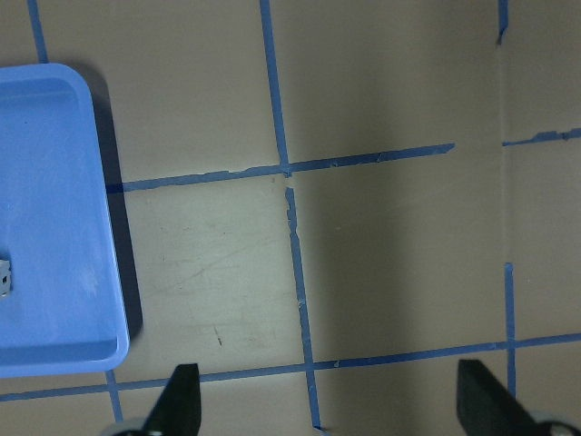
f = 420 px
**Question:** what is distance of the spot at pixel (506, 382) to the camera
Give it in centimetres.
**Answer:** 50.9 cm

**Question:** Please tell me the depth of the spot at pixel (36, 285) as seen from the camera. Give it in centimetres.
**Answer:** 48.8 cm

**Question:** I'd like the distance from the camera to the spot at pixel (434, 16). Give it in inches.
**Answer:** 17.1 in

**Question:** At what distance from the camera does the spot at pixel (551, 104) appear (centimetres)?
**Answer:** 44.9 cm

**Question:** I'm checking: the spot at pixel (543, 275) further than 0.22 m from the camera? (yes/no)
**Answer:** Yes

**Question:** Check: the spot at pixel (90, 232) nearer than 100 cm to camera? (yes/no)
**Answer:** Yes

